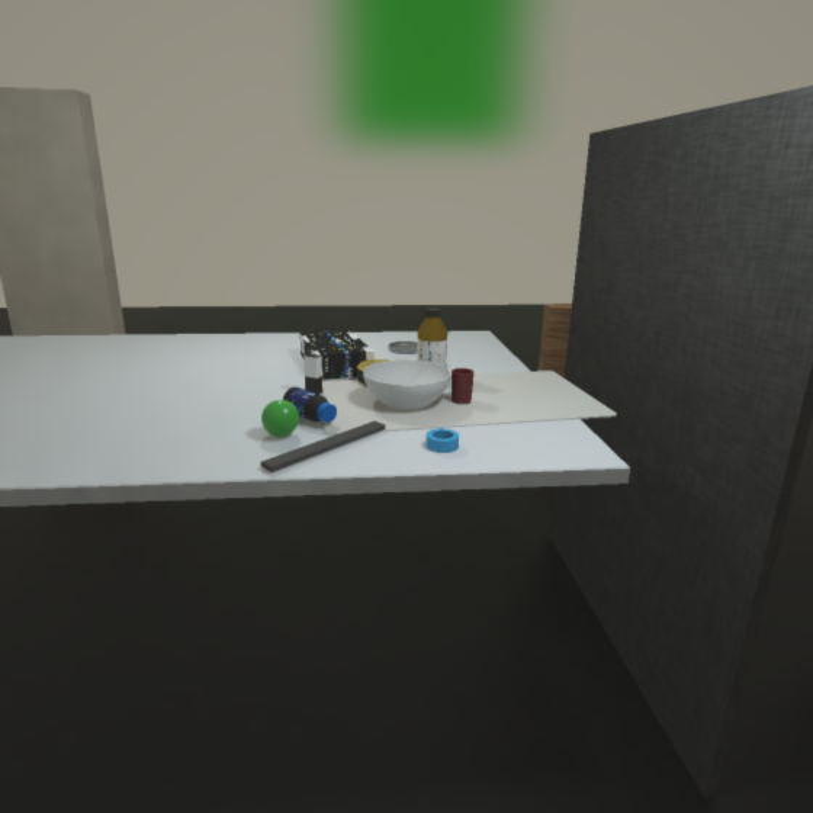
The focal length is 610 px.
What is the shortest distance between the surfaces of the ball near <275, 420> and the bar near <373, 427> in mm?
50
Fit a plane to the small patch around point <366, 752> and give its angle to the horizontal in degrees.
0
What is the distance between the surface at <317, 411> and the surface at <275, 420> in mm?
81
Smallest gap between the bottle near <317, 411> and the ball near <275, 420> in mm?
23
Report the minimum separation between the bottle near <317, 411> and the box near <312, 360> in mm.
69
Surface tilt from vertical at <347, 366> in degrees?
0
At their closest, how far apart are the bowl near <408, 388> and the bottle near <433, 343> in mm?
36
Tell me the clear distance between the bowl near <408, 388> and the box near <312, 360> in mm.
84
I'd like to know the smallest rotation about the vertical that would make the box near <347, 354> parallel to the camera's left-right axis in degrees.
71
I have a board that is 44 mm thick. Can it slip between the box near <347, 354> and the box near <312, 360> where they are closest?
Yes.
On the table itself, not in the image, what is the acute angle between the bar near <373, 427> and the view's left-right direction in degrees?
47
